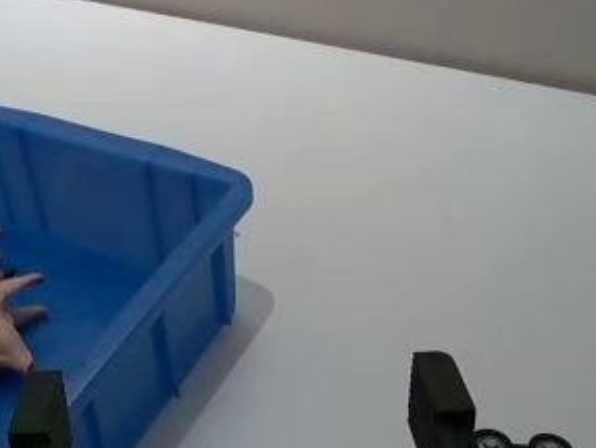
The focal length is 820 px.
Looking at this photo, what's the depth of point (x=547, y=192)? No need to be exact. approximately 18 inches
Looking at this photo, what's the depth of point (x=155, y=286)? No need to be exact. approximately 12 inches
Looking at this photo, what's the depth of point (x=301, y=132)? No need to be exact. approximately 20 inches
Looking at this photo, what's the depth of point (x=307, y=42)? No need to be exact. approximately 24 inches
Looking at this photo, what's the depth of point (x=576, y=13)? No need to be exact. approximately 20 inches
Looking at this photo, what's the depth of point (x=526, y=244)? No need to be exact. approximately 17 inches
